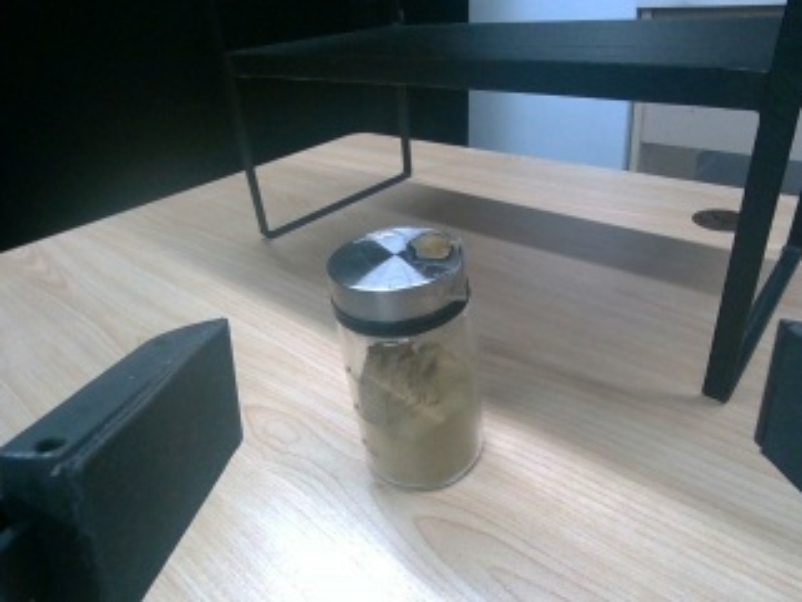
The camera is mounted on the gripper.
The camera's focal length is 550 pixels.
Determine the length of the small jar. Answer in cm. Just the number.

14.7

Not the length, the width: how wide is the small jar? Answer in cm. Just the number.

6.5

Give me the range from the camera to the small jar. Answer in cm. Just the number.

27.0

